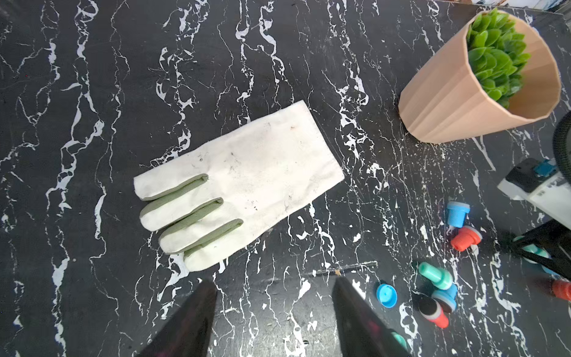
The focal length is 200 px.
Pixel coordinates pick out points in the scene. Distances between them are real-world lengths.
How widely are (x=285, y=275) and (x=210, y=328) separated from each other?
0.683ft

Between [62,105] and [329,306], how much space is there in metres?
0.419

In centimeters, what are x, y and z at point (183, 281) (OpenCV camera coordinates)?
(-12.2, 11.6, 24.2)

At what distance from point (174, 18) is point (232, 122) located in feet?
0.582

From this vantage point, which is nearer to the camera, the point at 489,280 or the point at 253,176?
the point at 253,176

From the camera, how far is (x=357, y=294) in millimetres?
84

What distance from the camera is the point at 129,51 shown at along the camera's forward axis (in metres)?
0.273

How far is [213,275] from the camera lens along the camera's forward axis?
250 millimetres

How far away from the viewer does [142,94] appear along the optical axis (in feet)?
0.879

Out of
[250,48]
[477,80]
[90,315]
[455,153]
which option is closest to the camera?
[90,315]

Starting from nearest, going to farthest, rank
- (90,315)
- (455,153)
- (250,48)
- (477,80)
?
1. (90,315)
2. (477,80)
3. (250,48)
4. (455,153)

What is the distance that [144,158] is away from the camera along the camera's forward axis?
0.255 metres

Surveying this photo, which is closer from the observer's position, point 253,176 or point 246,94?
point 253,176

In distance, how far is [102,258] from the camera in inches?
8.96

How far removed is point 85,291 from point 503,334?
0.564m

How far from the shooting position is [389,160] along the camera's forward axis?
33.4 cm

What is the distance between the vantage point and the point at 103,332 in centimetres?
21.7

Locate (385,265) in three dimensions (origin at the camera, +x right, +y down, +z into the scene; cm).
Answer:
(14.3, 11.6, 30.2)

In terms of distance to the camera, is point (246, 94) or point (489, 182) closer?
point (246, 94)

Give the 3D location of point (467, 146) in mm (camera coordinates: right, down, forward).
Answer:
(320, -53, 374)

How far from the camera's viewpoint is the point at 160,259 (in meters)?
0.240

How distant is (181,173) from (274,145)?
0.127 meters

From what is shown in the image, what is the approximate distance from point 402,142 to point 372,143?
0.183 ft
